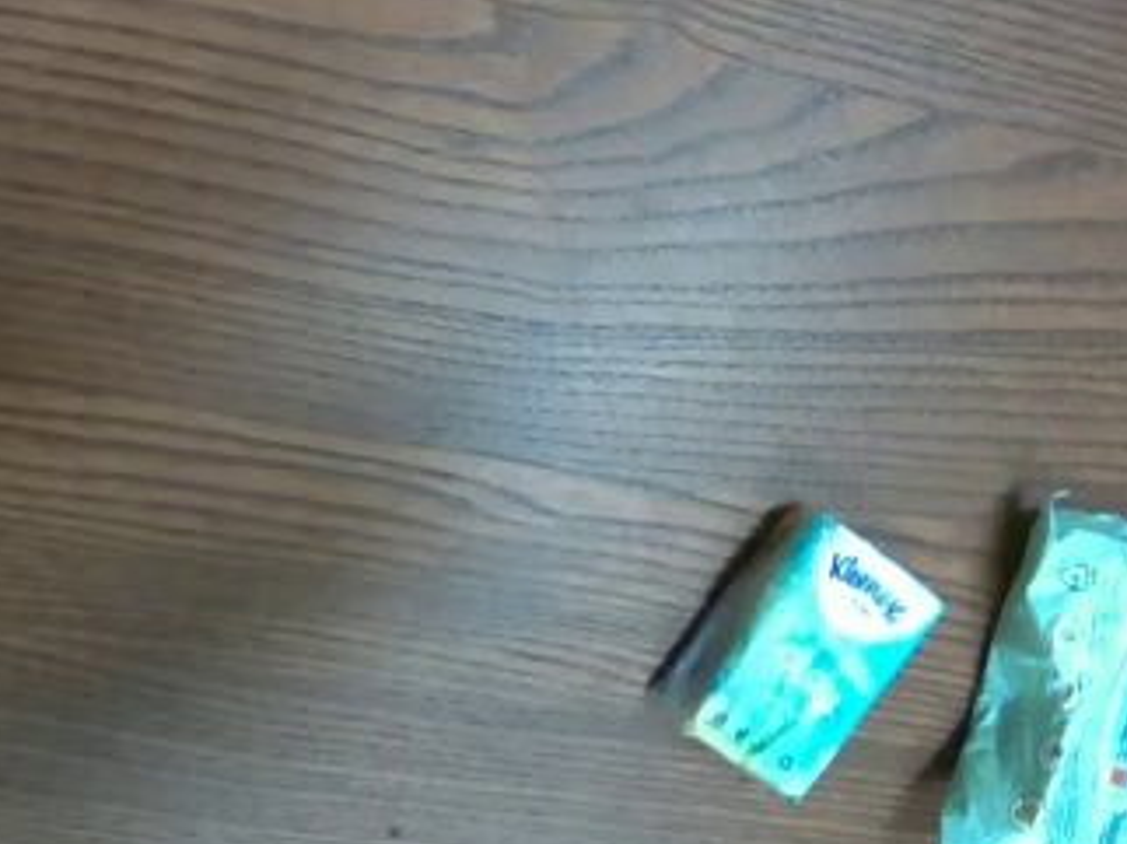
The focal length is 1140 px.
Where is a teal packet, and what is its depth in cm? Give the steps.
Location: (817, 621)
Opposite edges: (717, 747), (871, 548)
Span in the image = sqrt((871 - 717)**2 + (747 - 548)**2) = 252 px
True span ~ 7.2 cm
Depth = focal length * true span / span in the image = 1140 * 7.2 / 252 = 32.6 cm
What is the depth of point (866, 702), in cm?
33.1
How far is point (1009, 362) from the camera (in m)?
0.35
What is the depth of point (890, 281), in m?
0.34
